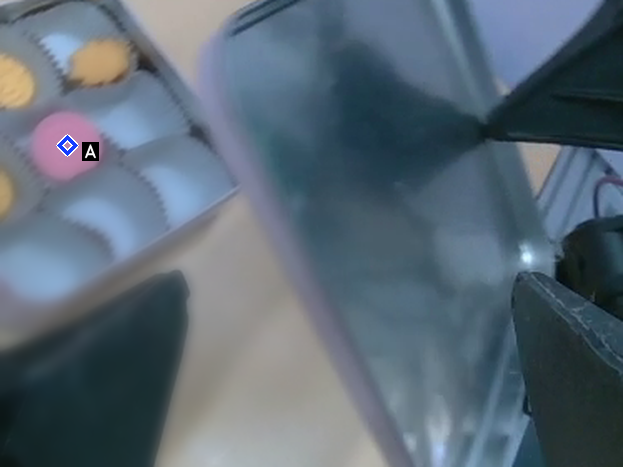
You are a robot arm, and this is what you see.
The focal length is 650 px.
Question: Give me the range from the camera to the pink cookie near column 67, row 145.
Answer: 420 mm.

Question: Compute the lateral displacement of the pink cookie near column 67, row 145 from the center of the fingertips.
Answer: Left 192 mm.

